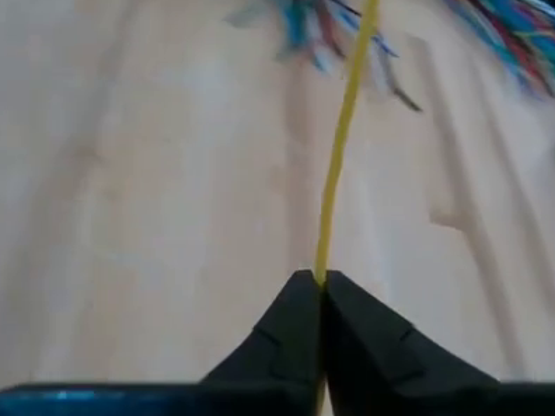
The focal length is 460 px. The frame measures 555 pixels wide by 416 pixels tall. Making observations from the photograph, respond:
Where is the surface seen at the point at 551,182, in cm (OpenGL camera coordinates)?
(19.1, 1.8, -31.7)

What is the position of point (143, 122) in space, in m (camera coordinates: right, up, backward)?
(-0.064, 0.041, -0.217)

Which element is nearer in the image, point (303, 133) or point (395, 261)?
point (395, 261)

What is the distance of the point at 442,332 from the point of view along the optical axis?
0.216 m

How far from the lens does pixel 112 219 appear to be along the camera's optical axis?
0.611 feet

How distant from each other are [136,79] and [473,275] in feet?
0.666

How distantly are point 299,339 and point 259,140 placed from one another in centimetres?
17.8

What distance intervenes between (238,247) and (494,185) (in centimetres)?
18.3

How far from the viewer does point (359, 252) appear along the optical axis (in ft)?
0.733

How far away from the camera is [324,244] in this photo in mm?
213

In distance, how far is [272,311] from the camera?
8.1 cm

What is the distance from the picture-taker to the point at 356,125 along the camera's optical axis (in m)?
0.273

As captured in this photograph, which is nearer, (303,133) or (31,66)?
(31,66)

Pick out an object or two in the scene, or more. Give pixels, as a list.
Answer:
- cord [335, 150]

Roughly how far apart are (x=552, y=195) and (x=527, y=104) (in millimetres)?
92

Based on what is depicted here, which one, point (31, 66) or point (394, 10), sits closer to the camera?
point (31, 66)

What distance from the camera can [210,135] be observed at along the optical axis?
0.228 meters

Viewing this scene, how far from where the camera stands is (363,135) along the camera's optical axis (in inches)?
10.66
